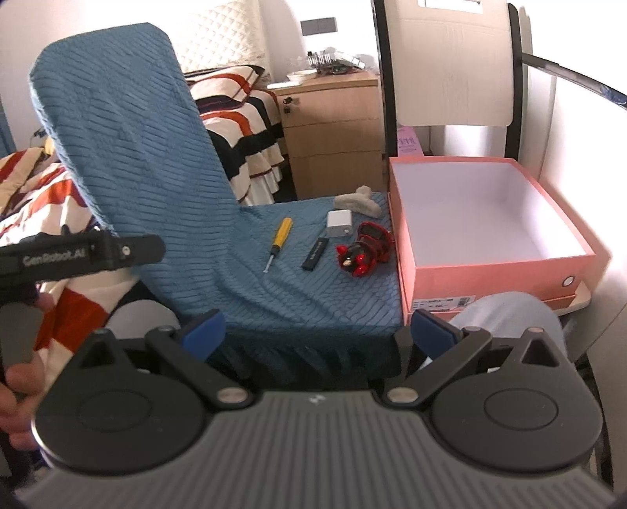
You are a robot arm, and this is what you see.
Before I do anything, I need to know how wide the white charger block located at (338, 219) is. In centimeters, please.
4.9

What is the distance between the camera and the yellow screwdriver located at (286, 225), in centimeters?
62.8

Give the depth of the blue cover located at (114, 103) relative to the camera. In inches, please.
13.5

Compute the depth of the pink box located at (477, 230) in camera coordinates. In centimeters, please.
53.5

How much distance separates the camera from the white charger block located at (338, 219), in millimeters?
584

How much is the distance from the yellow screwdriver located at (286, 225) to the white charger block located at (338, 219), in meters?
0.119

